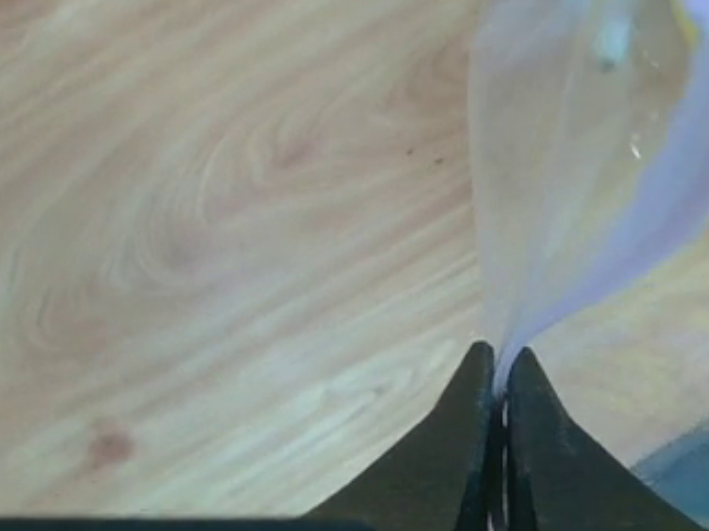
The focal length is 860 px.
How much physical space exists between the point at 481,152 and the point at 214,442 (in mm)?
147

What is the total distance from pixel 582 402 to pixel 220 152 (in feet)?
0.541

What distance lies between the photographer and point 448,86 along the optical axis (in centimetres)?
31.0

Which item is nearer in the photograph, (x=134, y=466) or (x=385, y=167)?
(x=385, y=167)

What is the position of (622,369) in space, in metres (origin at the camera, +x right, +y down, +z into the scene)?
(0.104, 0.041, 0.323)

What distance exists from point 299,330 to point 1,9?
0.493 feet

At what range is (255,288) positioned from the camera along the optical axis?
0.325m

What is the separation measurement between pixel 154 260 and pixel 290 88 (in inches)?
3.11

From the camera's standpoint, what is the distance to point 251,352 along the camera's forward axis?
0.329 m

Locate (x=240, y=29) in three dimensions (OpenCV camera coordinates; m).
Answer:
(-0.039, -0.083, 0.312)

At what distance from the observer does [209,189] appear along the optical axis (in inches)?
12.63

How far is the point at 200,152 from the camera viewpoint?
1.046 ft

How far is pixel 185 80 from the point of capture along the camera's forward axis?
1.035 ft

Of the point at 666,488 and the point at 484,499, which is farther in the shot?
the point at 666,488

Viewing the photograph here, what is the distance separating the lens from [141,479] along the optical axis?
338mm

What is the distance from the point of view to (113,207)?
1.061ft

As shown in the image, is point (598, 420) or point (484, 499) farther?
point (598, 420)

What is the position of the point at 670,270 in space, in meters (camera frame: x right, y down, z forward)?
(0.121, 0.002, 0.316)

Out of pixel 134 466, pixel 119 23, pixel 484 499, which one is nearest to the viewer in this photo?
pixel 484 499

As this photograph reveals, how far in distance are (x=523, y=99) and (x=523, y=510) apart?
0.804ft

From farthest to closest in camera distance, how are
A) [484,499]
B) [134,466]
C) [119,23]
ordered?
[134,466], [119,23], [484,499]

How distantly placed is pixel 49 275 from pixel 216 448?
87 millimetres

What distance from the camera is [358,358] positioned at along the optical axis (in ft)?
1.073
